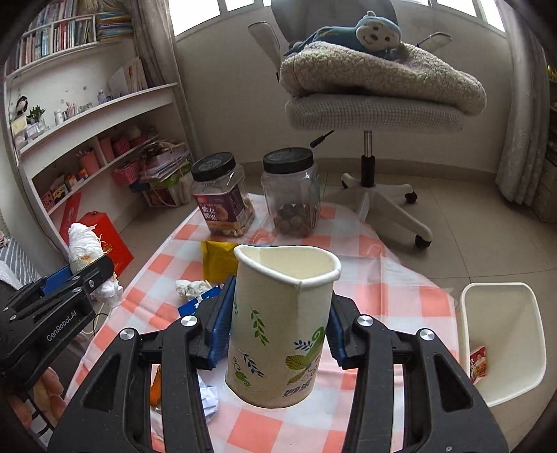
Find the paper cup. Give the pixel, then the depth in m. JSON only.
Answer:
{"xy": [282, 324], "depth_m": 0.075}

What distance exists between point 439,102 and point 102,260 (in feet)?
2.08

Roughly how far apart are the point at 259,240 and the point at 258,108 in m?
0.98

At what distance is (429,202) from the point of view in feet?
2.80

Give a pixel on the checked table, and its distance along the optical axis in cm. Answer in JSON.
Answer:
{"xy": [400, 289], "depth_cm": 28.6}

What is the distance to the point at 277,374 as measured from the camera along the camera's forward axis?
8.0 cm

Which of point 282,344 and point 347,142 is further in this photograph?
point 347,142

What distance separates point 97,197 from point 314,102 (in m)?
1.34

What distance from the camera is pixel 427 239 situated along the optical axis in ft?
2.01

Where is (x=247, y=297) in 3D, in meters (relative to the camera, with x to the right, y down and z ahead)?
(-0.012, 0.027, 0.082)

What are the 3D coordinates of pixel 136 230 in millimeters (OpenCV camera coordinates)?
(-900, 14, 1143)

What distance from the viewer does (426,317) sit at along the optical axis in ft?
0.79

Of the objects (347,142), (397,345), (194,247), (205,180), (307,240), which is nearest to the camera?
(397,345)

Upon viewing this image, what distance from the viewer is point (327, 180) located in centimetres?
116.8

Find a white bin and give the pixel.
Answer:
(501,342)

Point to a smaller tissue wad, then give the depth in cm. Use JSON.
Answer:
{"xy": [191, 288], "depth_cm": 32.6}

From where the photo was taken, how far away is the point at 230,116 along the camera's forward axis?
116.7 centimetres

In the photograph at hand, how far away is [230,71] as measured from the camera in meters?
0.98

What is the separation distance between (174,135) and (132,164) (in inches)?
13.39

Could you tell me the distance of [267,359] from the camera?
0.259 feet

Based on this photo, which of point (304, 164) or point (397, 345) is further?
point (304, 164)
